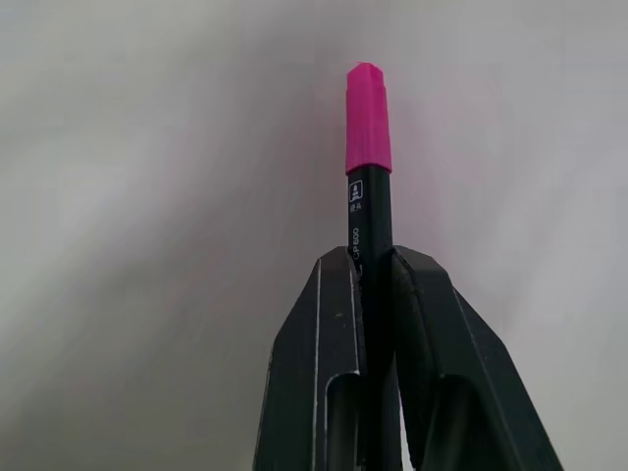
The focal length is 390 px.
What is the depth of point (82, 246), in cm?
10.5
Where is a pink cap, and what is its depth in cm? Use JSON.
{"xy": [366, 119], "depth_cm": 10.2}
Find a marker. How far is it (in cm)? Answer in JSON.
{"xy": [368, 230], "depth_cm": 9.5}
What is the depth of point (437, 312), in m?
0.065
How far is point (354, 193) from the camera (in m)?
0.099
